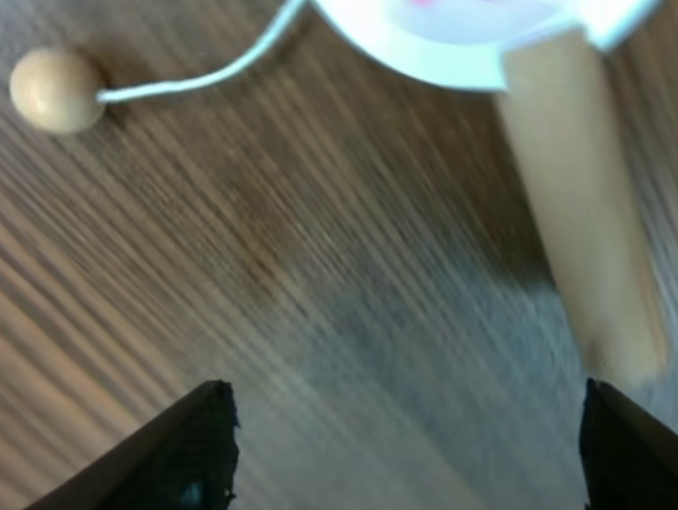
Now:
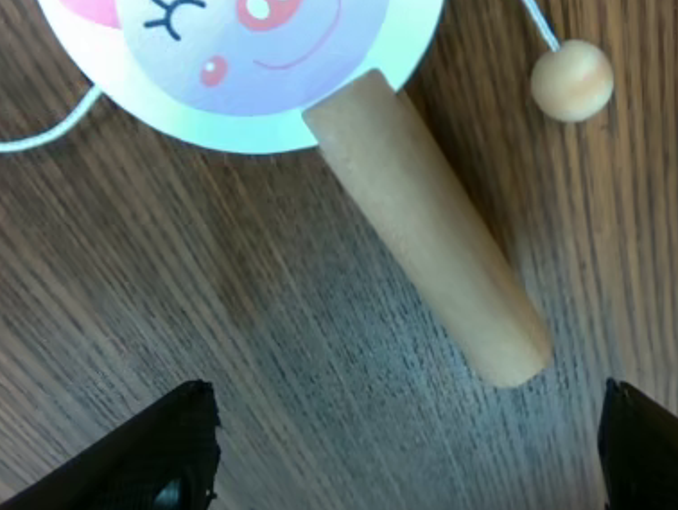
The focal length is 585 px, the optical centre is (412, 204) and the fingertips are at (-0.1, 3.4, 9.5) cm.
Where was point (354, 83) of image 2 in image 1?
[557, 34]
